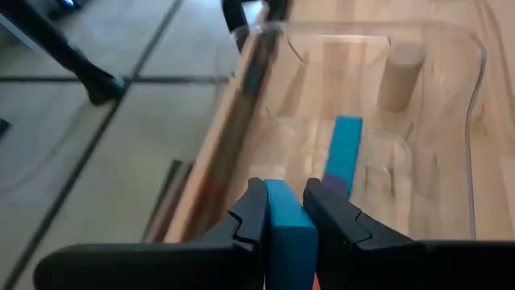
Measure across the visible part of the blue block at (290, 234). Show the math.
True size ≈ 1.3 cm
Edge pixels: (270, 234), (317, 234)
Size in pixels = 317 − 270 = 47 px
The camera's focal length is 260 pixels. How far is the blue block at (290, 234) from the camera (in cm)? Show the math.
Distance from the camera = focal length × true size / size in pixels = 260 × 1.3 / 47 = 7.2 cm
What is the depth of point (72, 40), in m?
2.325
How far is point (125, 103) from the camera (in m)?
1.697
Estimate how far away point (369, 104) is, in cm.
26.8
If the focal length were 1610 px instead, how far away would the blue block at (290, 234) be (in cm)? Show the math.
Distance from the camera = focal length × true size / size in pixels = 1610 × 1.3 / 47 = 44.5 cm
